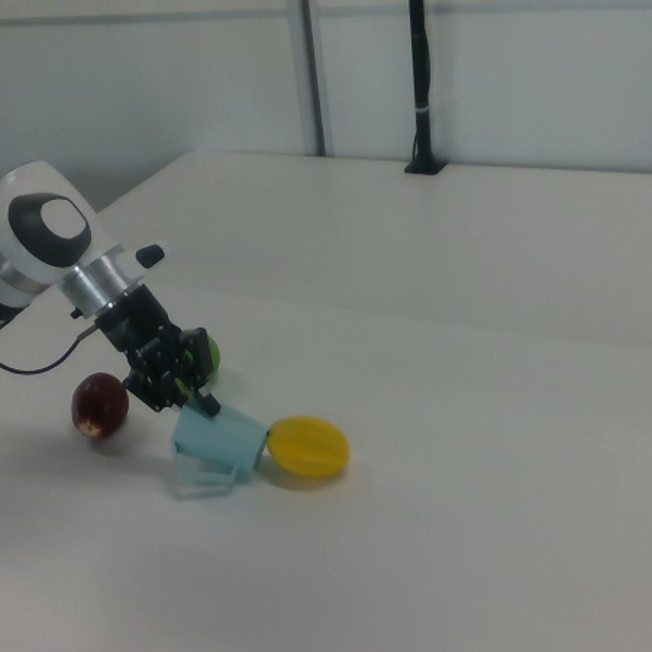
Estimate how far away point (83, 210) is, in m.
1.000
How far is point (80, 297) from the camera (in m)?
1.002
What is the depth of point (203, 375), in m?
1.035
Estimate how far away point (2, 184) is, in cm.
96.8
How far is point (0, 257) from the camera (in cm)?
89.7
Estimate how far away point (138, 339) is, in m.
1.015
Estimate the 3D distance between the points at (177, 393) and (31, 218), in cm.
28.5
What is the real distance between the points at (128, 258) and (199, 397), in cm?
18.4
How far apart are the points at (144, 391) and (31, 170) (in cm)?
29.0
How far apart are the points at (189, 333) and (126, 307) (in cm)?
7.7
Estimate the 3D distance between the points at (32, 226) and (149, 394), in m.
0.268
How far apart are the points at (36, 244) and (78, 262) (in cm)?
9.4
